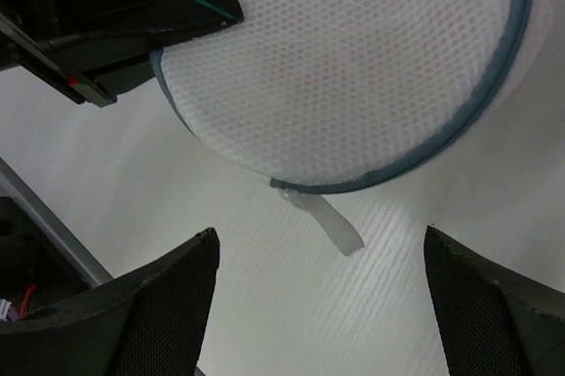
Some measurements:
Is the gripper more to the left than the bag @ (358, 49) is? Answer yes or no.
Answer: yes
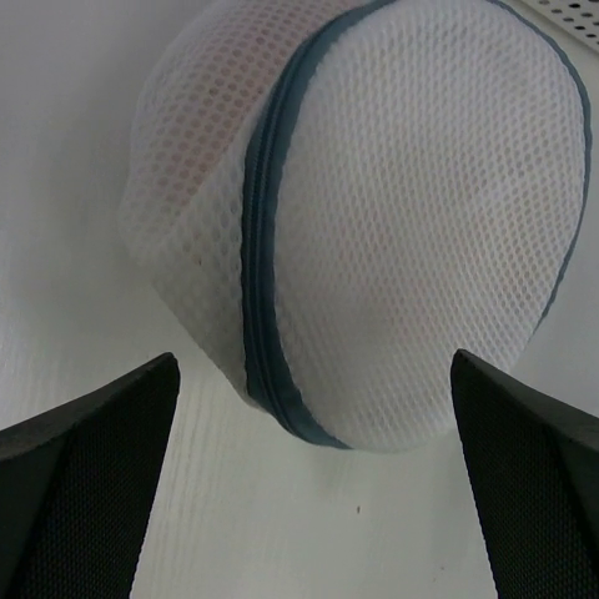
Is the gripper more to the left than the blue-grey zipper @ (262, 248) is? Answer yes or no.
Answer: no
